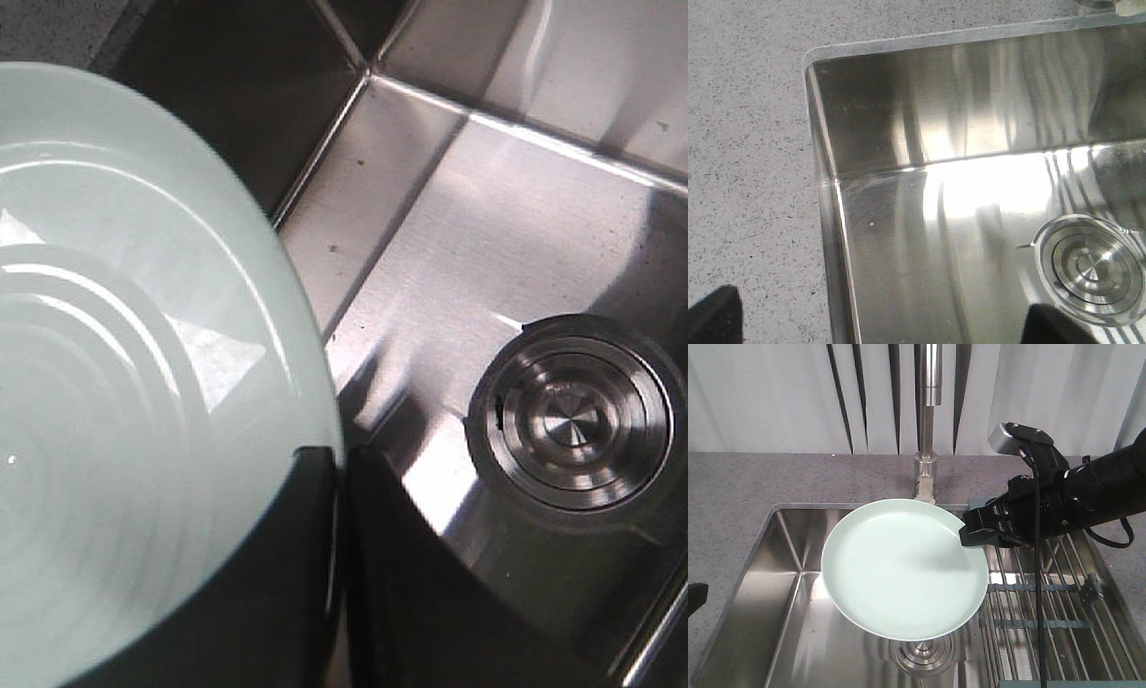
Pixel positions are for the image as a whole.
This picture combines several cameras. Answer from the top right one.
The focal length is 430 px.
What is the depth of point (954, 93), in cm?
46.1
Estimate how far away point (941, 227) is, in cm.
50.6
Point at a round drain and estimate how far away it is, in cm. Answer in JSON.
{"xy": [1092, 269], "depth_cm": 48.1}
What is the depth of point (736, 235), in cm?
29.1
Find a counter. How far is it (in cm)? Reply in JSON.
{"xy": [694, 159], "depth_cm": 32.3}
